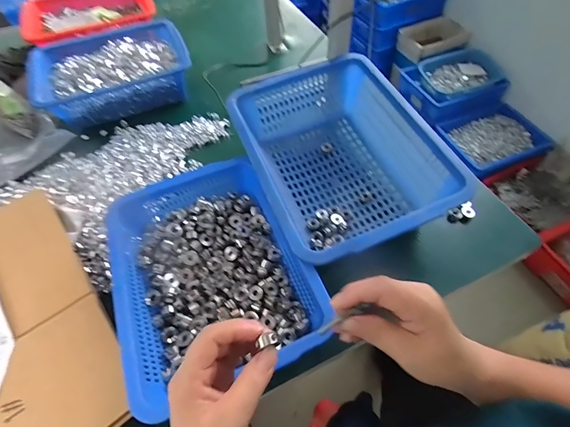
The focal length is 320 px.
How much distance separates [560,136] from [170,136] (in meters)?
1.61

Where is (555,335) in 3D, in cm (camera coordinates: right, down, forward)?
(77.7, 35.3, 89.4)

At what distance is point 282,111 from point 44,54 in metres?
0.57

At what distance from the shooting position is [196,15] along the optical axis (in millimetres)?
1078

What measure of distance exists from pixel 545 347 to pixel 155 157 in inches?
45.15

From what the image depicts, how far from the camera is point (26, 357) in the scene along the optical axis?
39.2cm

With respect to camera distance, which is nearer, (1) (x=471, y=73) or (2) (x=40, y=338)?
(2) (x=40, y=338)

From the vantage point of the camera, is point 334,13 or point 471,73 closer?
point 334,13

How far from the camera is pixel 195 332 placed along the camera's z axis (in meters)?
0.42

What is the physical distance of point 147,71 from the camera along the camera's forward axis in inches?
28.21

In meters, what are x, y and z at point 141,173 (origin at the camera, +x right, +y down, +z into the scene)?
(-0.265, -0.074, 0.616)

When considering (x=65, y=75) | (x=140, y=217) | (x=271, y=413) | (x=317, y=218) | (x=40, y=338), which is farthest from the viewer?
(x=271, y=413)

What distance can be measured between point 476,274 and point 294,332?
34.8 centimetres

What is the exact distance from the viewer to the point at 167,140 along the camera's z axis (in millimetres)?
678

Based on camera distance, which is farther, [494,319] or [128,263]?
[494,319]

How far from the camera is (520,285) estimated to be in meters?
1.22

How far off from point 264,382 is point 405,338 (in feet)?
0.39

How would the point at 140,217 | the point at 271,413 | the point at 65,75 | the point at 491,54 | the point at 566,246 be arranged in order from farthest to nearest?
the point at 491,54 > the point at 566,246 > the point at 271,413 > the point at 65,75 > the point at 140,217

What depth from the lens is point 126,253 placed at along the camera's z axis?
1.499ft

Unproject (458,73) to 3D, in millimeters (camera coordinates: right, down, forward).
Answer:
(881, -713, 1605)

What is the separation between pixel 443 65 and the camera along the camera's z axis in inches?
62.68

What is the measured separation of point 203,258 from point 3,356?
24.9 cm

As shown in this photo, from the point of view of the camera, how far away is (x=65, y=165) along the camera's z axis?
0.65 m
